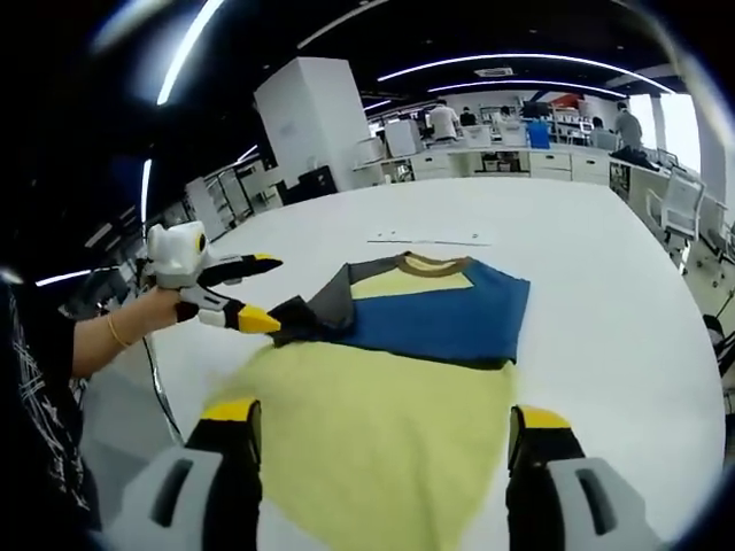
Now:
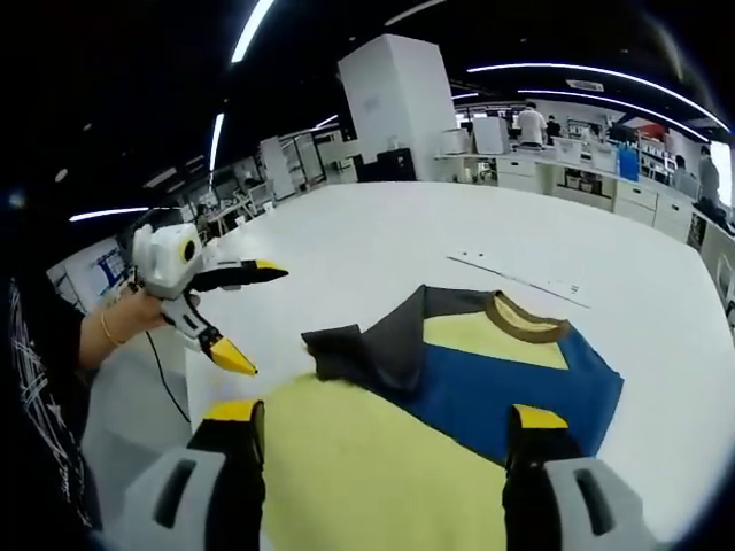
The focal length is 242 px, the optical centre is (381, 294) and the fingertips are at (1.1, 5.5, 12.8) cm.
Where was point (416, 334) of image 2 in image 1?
[346, 295]
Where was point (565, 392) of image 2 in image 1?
[476, 300]
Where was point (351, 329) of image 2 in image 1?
[296, 299]
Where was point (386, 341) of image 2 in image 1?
[323, 304]
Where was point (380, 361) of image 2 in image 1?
[321, 316]
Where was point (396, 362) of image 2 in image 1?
[333, 314]
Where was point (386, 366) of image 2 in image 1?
[326, 318]
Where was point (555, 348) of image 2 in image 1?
[460, 275]
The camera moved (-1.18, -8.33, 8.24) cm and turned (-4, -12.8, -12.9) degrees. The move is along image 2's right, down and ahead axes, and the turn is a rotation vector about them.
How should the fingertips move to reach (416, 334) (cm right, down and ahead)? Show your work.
Same point in image 1: (346, 295)
Lens distortion: small
With the camera's turn undone = (346, 295) rotated by (4, 12.8, 12.9) degrees = (402, 276)
Shift in y = 276 - 334 = -58 px
Pixels from centre = 276 - 294 = -18 px
Depth = (focal length * move down - pixels from centre * move ahead) / shift = (242 * (-8.33) - (-18) * 8.24) / (-58) = (-2015.86 - (-148.32)) / (-58) = -1867.54 / (-58) = 32.2 cm
Right of the camera: about 4.8 cm
Down from the camera: about 5.4 cm
Offset = (right, down, depth) - fingertips = (4.8, 5.4, 32.2) - (1.1, 5.5, 12.8) = (3.7, -0.1, 19.4) cm
Would the fingertips close on that exact spot? no
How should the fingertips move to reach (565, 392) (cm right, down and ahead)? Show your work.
Same point in image 1: (476, 300)
Lens distortion: too large to triangulate
Depth by eye: about 19.2 cm
Right of the camera: about 20.2 cm
Down from the camera: about 10.7 cm
Offset = (right, down, depth) - fingertips = (20.2, 10.7, 19.2) - (1.1, 5.5, 12.8) = (19.1, 5.2, 6.4) cm
Would the fingertips close on that exact spot? no
